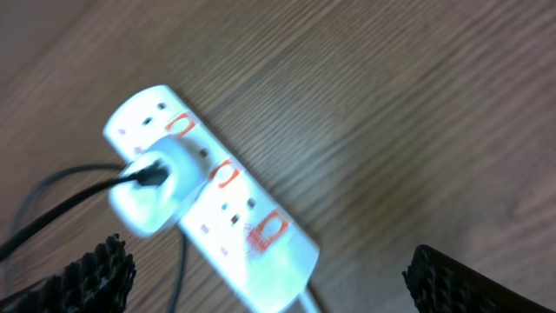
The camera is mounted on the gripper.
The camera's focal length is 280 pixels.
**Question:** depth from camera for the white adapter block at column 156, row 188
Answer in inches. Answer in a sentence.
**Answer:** From the lens, the white adapter block at column 156, row 188 is about 7.4 inches away.

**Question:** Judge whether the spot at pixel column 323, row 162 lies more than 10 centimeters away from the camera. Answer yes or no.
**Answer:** Yes

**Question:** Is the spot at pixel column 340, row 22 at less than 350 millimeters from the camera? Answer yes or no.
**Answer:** Yes

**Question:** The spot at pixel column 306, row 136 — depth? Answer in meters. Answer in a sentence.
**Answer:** In this image, the depth of the spot at pixel column 306, row 136 is roughly 0.230 meters.

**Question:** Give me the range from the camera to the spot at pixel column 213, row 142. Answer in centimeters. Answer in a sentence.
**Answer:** The depth of the spot at pixel column 213, row 142 is 22.8 centimeters.

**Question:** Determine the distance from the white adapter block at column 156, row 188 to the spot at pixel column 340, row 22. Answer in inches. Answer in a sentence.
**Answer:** The straight-line distance between the white adapter block at column 156, row 188 and the spot at pixel column 340, row 22 is 7.5 inches.

